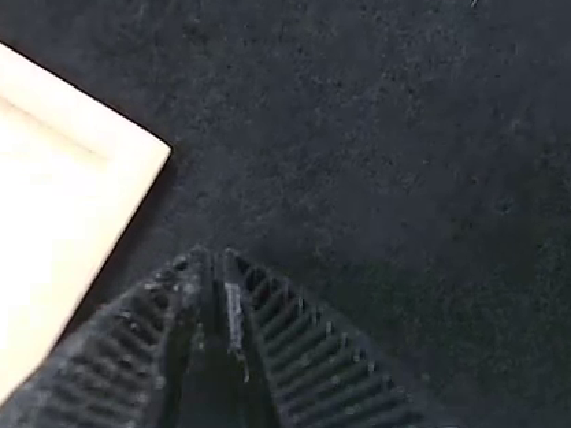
Along the camera's viewing axis, the surface at [523, 250] is 16.6 centimetres out.
The surface at [525, 140] appears at a camera distance of 16.7 centimetres.
The distance between the lens and the surface at [275, 260] is 14.8 centimetres.
Looking through the camera, the surface at [447, 248] is about 16.0 centimetres away.
From where the picture was taken, the surface at [425, 361] is about 15.8 centimetres away.
In camera coordinates, the surface at [145, 401] has a depth of 9.2 centimetres.
From the viewpoint of this photo, the surface at [337, 216] is 15.3 centimetres away.
